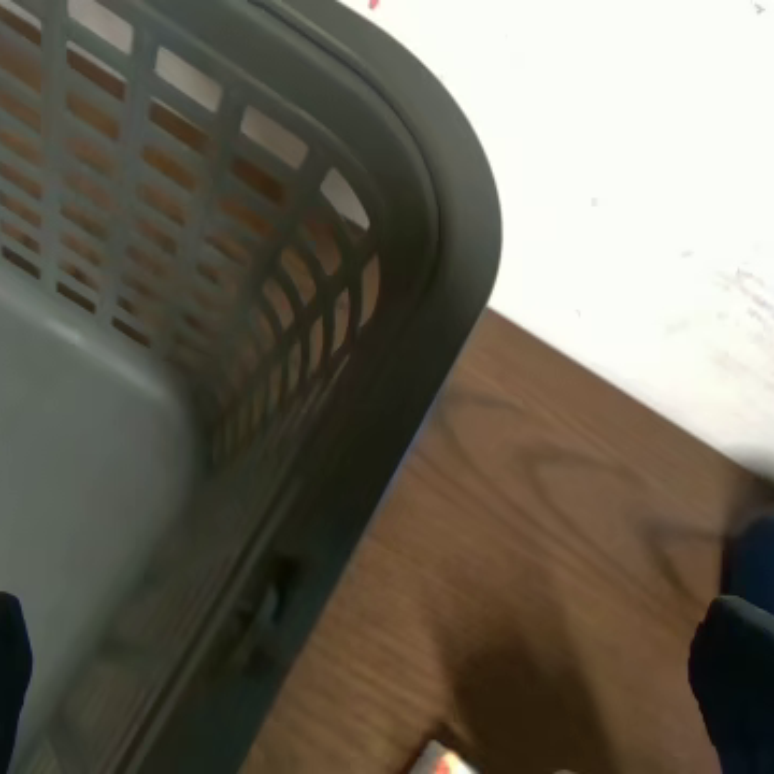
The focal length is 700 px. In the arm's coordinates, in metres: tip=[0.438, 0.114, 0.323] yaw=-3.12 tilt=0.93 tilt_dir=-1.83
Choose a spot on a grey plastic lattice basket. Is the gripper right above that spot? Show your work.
Grey plastic lattice basket: pixel (80, 248)
Spot straight below the gripper: (252, 656)
Gap right in the image ~ -0.064 m
Gap up in the image ~ 0.202 m
Image right, in the arm's axes = (cos(yaw), sin(yaw)) = (cos(-3.12), sin(-3.12)) = (-1.000, -0.022)
Image up, in the arm's axes = (-sin(yaw), cos(yaw)) = (0.022, -1.000)
Move = gap right * image right + gap up * image up = -0.064 * (-1.000, -0.022) + 0.202 * (0.022, -1.000) = (0.068, -0.201) m
New position = tip + move = (0.438, 0.114) + (0.068, -0.201) = (0.506, -0.087) m
Length of the move = sqrt(0.068**2 + (-0.201)**2) = 0.212 m
Lined up (within 0.02 m)? 0.212 >= 0.02, so no
